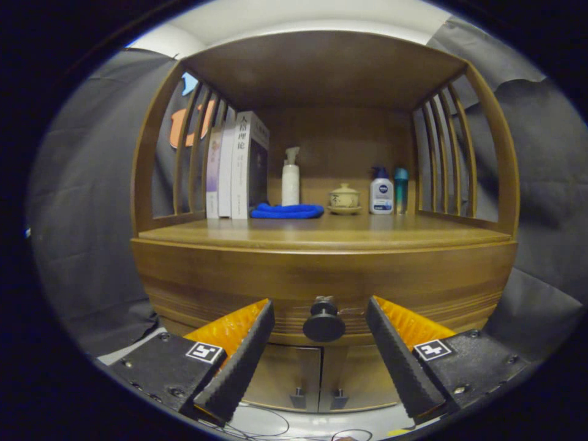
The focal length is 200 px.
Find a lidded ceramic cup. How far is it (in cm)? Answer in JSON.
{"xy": [344, 198], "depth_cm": 44.5}
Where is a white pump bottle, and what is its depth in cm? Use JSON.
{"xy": [290, 177], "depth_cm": 46.4}
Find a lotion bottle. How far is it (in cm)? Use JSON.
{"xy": [381, 191], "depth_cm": 47.9}
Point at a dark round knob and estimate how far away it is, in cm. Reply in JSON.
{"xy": [324, 325], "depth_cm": 13.1}
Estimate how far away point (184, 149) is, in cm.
28.2
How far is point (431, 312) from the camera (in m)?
0.181
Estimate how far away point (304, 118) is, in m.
0.486
